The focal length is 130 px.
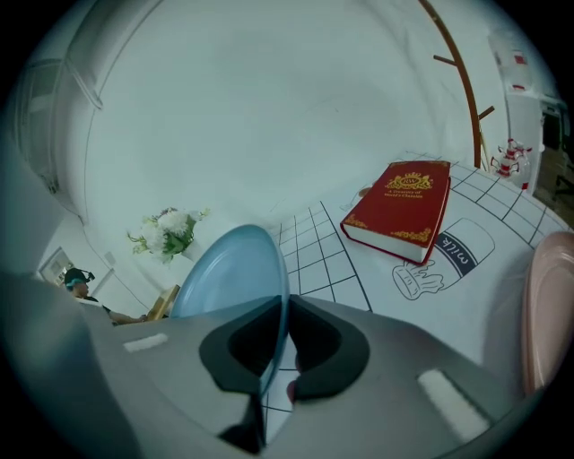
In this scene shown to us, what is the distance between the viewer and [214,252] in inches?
8.44

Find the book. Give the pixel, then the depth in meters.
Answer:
(399, 209), 0.202 meters

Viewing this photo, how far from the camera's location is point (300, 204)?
21.62 inches

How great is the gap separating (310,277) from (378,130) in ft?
1.795

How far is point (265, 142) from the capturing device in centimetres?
42.3

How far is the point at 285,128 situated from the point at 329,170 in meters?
0.217

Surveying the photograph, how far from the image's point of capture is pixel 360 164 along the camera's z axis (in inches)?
17.52

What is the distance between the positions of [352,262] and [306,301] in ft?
0.630

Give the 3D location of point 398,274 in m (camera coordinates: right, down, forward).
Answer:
(0.179, 0.074, 0.173)

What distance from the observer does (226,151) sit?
0.439m

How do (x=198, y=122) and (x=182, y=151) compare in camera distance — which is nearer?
(x=198, y=122)

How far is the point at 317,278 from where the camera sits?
10.55 inches

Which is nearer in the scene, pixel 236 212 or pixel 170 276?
pixel 236 212

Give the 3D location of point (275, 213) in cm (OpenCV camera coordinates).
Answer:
(-4.7, -6.5, 57.8)

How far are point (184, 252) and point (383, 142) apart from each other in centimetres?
73.0

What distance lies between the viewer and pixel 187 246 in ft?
0.941

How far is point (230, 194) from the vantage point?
0.533 metres

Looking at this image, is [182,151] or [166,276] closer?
[182,151]
